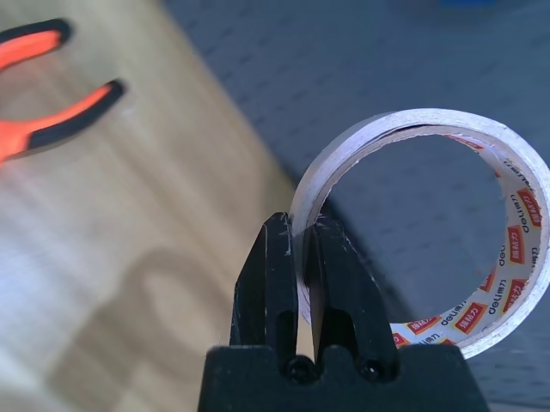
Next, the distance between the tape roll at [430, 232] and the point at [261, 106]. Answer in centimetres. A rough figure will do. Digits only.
18

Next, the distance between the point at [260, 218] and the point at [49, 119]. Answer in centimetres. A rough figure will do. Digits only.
17

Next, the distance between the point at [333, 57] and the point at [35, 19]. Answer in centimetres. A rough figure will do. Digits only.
20

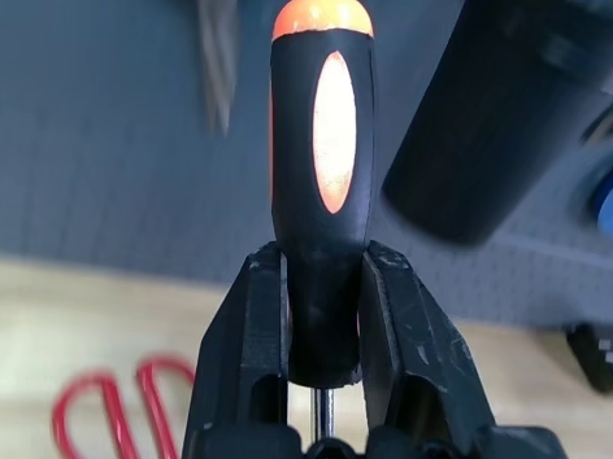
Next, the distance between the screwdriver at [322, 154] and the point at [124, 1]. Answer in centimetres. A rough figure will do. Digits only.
19

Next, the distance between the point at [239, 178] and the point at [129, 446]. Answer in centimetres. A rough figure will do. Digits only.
18

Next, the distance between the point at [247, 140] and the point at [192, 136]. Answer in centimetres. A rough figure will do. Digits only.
3

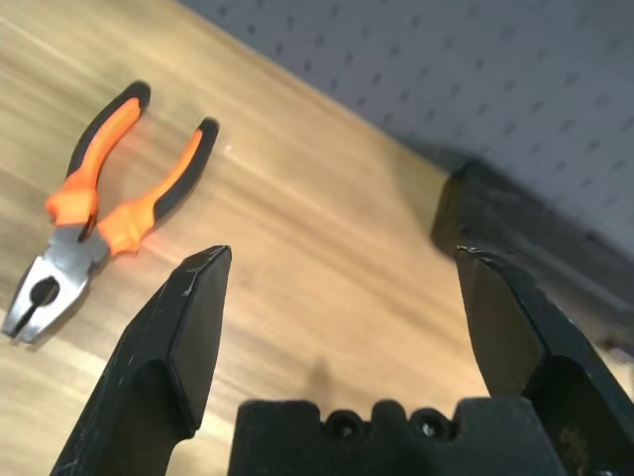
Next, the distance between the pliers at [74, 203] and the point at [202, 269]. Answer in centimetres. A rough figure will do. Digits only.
12

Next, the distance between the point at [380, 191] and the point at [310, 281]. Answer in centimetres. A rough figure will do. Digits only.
9

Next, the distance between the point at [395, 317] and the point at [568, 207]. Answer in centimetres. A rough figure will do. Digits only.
18

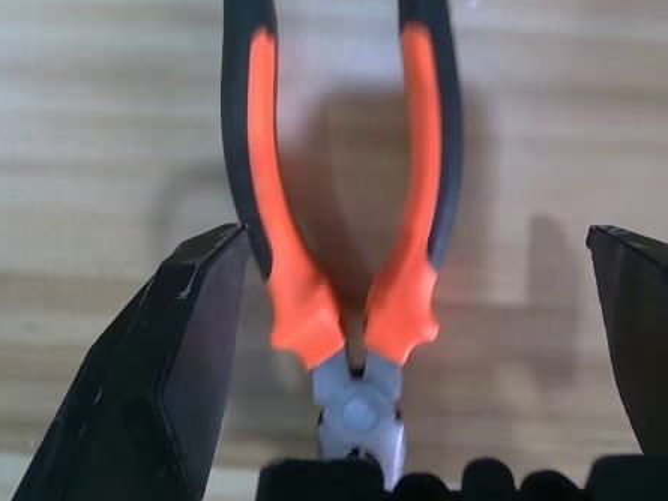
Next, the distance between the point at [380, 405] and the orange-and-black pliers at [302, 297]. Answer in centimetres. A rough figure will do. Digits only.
4

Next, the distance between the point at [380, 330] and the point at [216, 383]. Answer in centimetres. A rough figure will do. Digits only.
6

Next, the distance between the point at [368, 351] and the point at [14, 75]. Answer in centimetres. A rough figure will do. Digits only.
13

